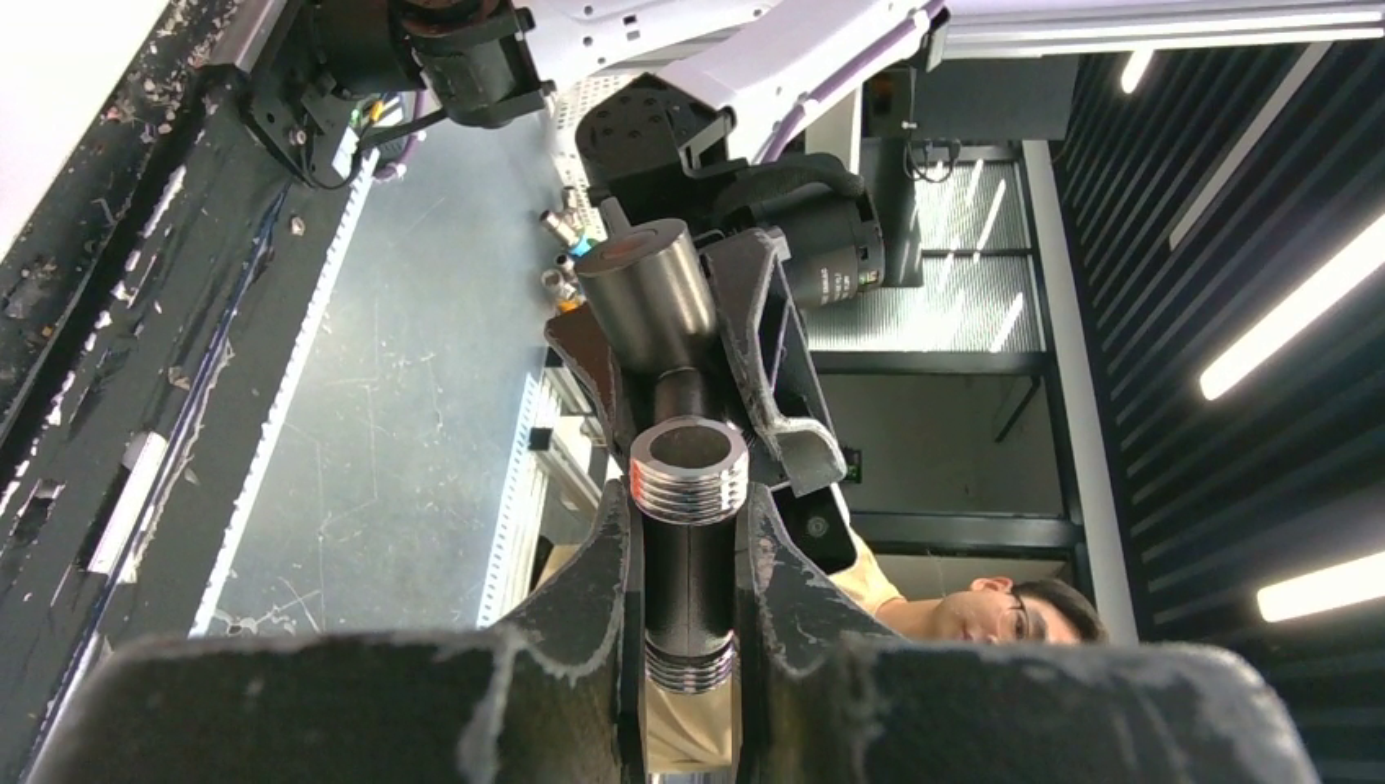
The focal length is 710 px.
So how far away from us is the dark cylindrical fitting at pixel (647, 289) in this picture (millimetres)?
166 millimeters
I'd like to know the width of the dark cylindrical fitting at pixel (647, 289). Measure in millimetres.
28 millimeters
